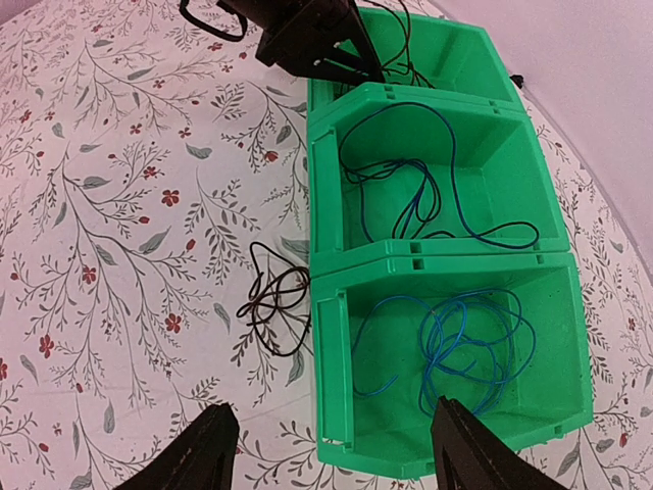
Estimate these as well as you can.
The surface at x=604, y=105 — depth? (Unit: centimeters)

30.5cm

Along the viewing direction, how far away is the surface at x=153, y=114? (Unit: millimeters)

299mm

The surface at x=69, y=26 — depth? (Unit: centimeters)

34.8cm

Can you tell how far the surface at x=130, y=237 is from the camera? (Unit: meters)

0.255m

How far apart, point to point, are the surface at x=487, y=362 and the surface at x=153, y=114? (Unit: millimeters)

378mm

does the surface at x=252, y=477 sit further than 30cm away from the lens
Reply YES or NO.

NO

